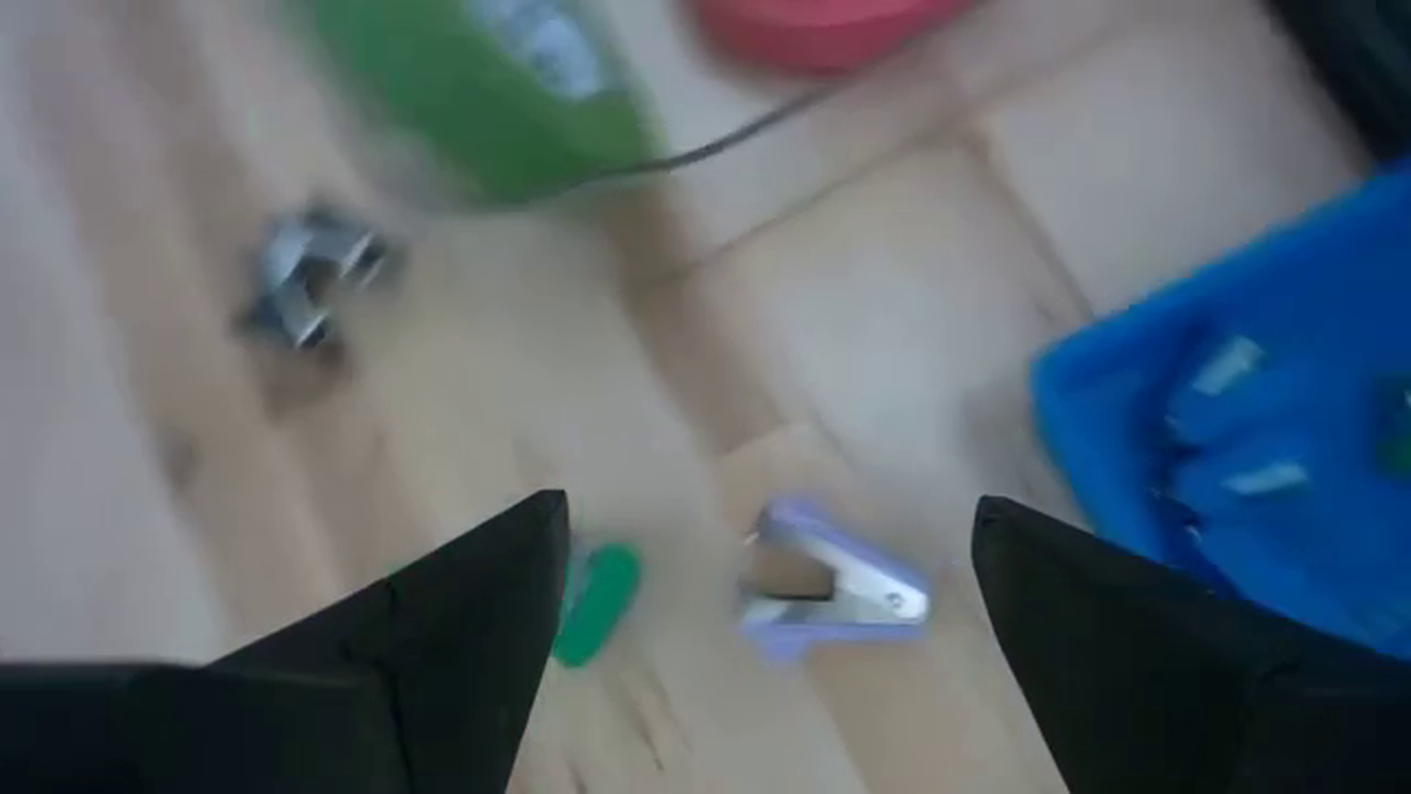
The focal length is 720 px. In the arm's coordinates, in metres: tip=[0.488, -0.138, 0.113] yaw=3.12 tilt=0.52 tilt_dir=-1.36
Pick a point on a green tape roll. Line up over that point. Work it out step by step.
Green tape roll: pixel (477, 89)
Going straight down, the gripper lands at: (789, 515)
Error right in the picture ≈ -0.061 m
Error up in the picture ≈ 0.087 m
Picture right, in the arm's axes = (cos(yaw), sin(yaw)) = (cos(3.12), sin(3.12)) = (-1.000, 0.022)
Picture up, in the arm's axes = (-sin(yaw), cos(yaw)) = (-0.022, -1.000)
Move = error right · picture right + error up · picture up = -0.061 · (-1.000, 0.022) + 0.087 · (-0.022, -1.000) = (0.059, -0.088) m
Goal = tip + move = (0.488, -0.138) + (0.059, -0.088) = (0.547, -0.226) m
Distance to move = √(0.059² + (-0.088)²) = 0.106 m
Lined up to begin with (within 0.02 m)? 0.106 ≥ 0.02, so no
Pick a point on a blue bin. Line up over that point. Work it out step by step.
Blue bin: pixel (1235, 442)
Going straight down, the gripper lands at: (789, 515)
Error right in the picture ≈ 0.123 m
Error up in the picture ≈ 0.021 m
Picture right, in the arm's axes = (cos(yaw), sin(yaw)) = (cos(3.12), sin(3.12)) = (-1.000, 0.022)
Picture up, in the arm's axes = (-sin(yaw), cos(yaw)) = (-0.022, -1.000)
Move = error right · picture right + error up · picture up = 0.123 · (-1.000, 0.022) + 0.021 · (-0.022, -1.000) = (-0.123, -0.018) m
Goal = tip + move = (0.488, -0.138) + (-0.123, -0.018) = (0.365, -0.156) m
Distance to move = √((-0.123)² + (-0.018)²) = 0.124 m
Lined up to begin with (within 0.02 m)? 0.124 ≥ 0.02, so no
